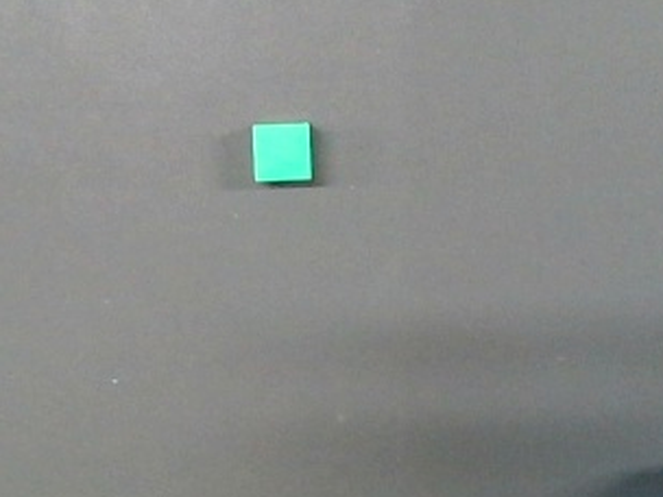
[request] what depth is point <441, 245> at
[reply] About 569 mm from the camera.
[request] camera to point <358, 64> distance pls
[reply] The depth is 550 mm.
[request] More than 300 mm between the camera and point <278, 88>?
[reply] Yes
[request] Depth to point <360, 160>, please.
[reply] About 559 mm.
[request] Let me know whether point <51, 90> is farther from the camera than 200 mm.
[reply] Yes
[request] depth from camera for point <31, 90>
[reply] About 542 mm from the camera.
